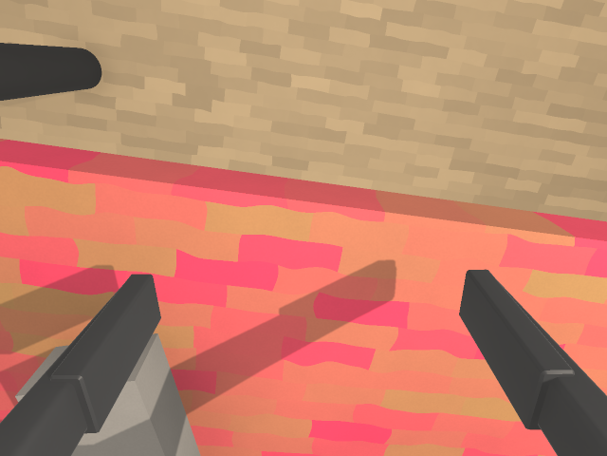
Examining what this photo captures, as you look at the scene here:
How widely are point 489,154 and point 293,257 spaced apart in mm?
1038

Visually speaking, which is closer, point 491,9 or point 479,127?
point 491,9

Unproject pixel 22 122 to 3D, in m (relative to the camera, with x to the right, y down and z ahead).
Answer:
(-0.690, -0.259, 0.962)

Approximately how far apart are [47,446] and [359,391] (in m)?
0.12

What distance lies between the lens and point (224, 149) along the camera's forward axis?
39.50 inches

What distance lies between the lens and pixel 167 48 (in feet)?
2.98

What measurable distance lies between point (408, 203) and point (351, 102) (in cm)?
87.7

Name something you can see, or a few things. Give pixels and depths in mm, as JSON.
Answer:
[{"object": "block", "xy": [137, 411], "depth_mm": 132}]

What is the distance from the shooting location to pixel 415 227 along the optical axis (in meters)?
0.14

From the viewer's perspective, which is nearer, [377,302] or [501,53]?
[377,302]

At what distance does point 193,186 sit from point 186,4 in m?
0.92

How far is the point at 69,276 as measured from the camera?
0.14 metres

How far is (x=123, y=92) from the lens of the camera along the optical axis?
943 mm

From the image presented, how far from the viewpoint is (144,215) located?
130 millimetres

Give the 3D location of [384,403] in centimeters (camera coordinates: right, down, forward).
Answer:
(3.4, 7.4, 16.6)

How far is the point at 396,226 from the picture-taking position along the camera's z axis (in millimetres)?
135

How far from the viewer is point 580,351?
159 millimetres

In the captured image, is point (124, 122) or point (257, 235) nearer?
point (257, 235)
